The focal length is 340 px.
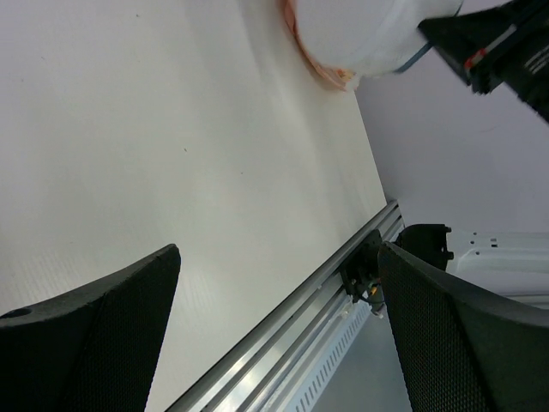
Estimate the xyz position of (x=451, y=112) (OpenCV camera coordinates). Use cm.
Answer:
(38.8, -21.5, 75.0)

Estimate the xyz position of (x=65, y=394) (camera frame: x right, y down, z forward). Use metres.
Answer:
(-0.047, 0.041, 0.073)

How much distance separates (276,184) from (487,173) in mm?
553

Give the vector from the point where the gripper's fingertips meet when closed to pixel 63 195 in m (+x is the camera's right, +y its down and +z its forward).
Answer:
(-0.156, -0.028, 0.094)

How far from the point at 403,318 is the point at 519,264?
493 mm

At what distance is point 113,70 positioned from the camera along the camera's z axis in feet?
0.965

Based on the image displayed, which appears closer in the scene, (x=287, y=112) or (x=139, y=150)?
(x=139, y=150)

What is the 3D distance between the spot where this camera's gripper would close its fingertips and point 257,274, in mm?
255

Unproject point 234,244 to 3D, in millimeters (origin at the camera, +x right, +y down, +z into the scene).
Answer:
(-50, 41, 374)

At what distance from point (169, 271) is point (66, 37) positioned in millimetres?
244

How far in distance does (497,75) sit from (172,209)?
0.344 m

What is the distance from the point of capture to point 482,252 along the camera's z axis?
1.671 feet

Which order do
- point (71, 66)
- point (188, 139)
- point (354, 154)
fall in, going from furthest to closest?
1. point (354, 154)
2. point (188, 139)
3. point (71, 66)

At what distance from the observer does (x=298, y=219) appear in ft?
1.599

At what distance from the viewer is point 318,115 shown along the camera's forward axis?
1.994 feet

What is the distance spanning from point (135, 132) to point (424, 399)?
0.959ft

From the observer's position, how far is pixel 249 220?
402mm

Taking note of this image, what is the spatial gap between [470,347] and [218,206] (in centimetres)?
31.1

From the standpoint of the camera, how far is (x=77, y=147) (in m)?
0.257

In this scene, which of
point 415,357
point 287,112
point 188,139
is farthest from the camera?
point 287,112

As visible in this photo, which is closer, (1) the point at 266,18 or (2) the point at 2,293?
(2) the point at 2,293

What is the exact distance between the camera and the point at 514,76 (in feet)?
1.031

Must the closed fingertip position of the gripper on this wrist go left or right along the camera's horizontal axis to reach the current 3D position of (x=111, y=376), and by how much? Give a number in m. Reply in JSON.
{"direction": "left", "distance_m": 0.044}

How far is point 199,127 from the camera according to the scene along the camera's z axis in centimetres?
36.5

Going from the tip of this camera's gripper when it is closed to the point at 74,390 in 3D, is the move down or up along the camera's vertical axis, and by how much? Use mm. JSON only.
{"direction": "down", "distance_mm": 23}

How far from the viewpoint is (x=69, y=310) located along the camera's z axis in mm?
78

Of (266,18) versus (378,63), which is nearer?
(378,63)
